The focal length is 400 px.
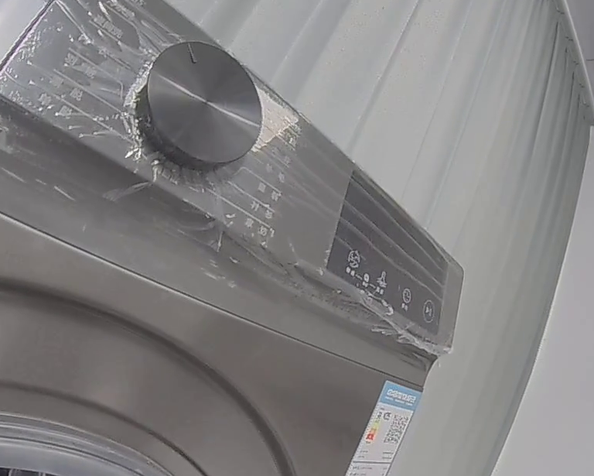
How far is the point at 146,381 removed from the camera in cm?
19.6

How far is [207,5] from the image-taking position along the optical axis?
706mm

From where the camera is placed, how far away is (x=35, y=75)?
140mm

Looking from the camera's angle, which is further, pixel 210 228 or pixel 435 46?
pixel 435 46

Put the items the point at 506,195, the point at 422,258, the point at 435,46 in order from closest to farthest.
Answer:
the point at 422,258 → the point at 435,46 → the point at 506,195

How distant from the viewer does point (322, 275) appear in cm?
23.8

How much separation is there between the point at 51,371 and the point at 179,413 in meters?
0.074

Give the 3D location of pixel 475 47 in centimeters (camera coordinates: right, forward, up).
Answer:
(60.6, 127.4, 68.5)

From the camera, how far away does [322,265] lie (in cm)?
23.9

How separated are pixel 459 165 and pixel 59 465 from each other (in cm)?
131.9

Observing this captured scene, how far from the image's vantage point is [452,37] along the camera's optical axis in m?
1.178

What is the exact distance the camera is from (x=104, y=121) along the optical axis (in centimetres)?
15.9

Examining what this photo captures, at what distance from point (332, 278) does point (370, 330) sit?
67mm

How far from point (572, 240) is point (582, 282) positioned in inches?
11.65

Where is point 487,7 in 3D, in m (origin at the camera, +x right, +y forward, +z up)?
(0.691, 1.320, 0.892)

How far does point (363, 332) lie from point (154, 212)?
0.169 meters

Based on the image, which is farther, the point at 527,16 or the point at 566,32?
the point at 566,32

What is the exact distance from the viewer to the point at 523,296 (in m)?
1.763

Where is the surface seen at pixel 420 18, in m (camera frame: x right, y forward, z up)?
(0.343, 1.072, 0.646)

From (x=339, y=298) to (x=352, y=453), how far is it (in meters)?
0.141

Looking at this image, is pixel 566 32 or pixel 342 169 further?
pixel 566 32

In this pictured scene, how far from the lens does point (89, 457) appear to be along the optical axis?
0.173m

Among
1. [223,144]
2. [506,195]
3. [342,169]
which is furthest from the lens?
[506,195]
